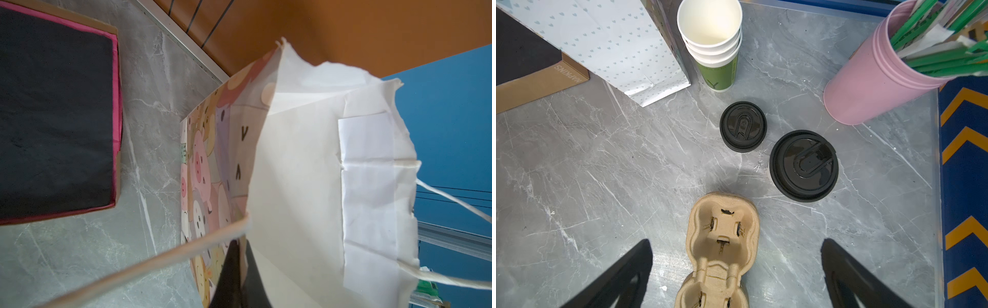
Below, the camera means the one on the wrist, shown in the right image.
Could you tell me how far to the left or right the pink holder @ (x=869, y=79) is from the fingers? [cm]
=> 18.8 centimeters to the right or so.
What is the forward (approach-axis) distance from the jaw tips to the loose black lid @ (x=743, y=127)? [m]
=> About 0.237 meters, forward only.
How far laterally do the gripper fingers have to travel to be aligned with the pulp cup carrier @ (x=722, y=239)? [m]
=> Should be 0.026 meters to the left.
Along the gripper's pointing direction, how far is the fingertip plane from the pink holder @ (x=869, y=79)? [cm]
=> It's 20.2 centimeters.
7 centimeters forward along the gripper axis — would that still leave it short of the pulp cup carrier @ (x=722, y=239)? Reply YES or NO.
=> YES.
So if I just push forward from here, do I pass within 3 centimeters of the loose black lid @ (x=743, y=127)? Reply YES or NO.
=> YES.
